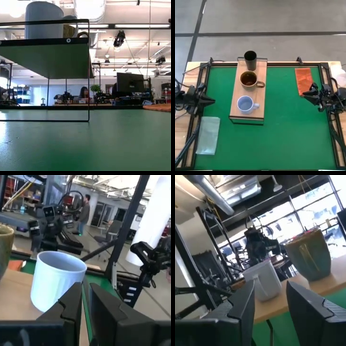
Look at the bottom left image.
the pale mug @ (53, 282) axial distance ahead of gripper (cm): 13.0
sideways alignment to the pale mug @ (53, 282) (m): left by 0.040
